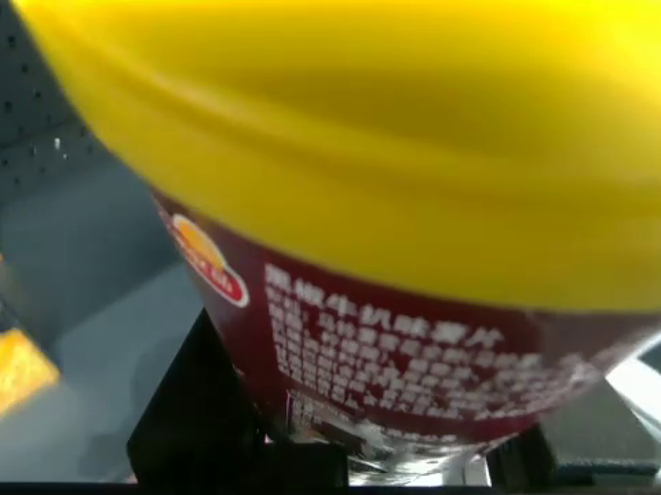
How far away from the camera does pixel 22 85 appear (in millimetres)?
380

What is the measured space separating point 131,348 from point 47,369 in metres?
0.056

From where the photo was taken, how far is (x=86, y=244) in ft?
1.313

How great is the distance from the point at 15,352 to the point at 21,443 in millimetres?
70

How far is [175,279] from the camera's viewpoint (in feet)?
1.292

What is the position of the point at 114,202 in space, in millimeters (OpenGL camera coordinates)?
(-200, 41, -430)

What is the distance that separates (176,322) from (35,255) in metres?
0.137

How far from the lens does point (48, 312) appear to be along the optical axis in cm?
35.8

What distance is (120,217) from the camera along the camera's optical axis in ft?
1.384

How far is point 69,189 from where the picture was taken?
43.2 centimetres

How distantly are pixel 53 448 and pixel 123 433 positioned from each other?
4.4cm

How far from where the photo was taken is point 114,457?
0.308 meters

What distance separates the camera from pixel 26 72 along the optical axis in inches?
14.81

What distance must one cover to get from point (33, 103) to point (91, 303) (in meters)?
0.181

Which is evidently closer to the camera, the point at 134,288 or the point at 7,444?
the point at 7,444

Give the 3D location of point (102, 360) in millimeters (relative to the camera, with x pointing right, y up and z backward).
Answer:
(-171, -85, -344)

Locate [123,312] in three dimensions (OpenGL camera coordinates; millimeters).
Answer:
(-166, -53, -368)

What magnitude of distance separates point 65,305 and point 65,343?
0.033m

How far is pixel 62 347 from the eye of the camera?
34.4 centimetres
